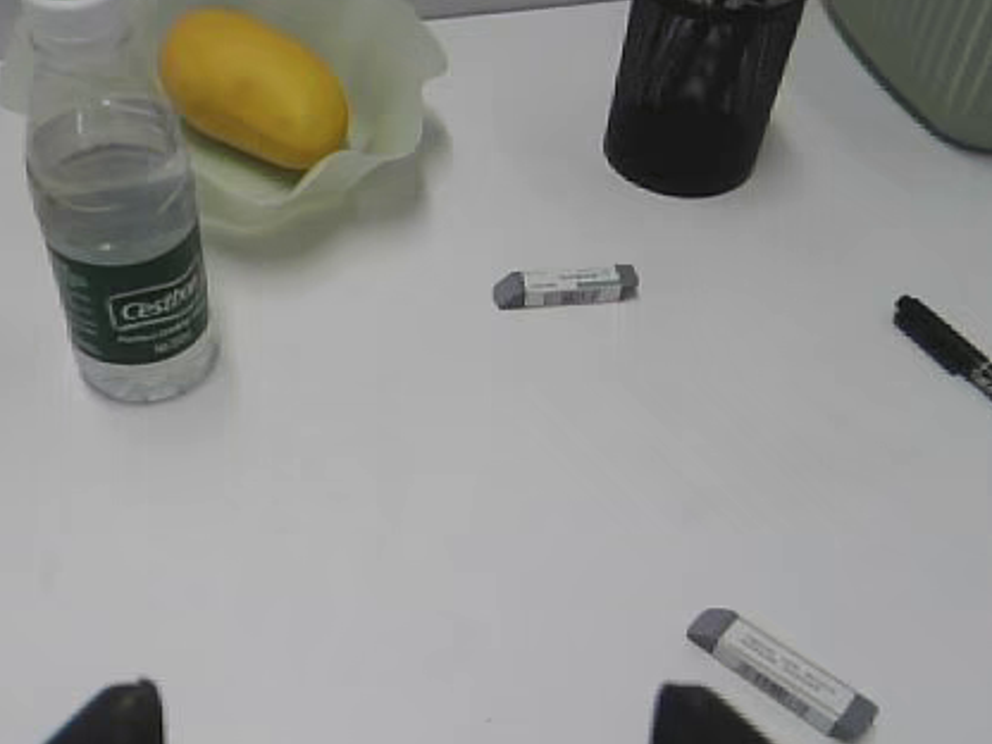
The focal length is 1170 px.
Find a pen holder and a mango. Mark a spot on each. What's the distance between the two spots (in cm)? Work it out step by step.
Pen holder: at (707, 44), depth ≈ 53.5 cm
Mango: at (242, 79), depth ≈ 56.6 cm
Offset in the image plane ≈ 21.4 cm
Depth offset = 56.6 - 53.5 = 3.1 cm
Distance = √(offset in the image plane² + depth offset²) = √(21.4² + 3.1²) = 21.6 cm
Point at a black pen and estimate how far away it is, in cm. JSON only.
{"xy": [919, 323], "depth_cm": 52.5}
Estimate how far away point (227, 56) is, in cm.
57.1
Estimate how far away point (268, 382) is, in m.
0.501
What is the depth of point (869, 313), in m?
0.542
